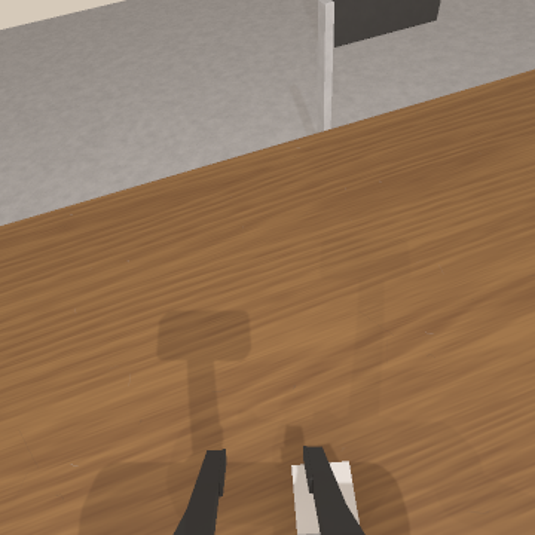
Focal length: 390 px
1. How far left/right, up/down and in/out from the fingertips is the cube seen at column 306, row 503?
17 mm right, 16 mm down and 9 mm back.
2. So is the surface at column 54, row 289 closer to the fingertips, or the surface at column 98, row 367?
[1] the surface at column 98, row 367 [2] the surface at column 54, row 289
1
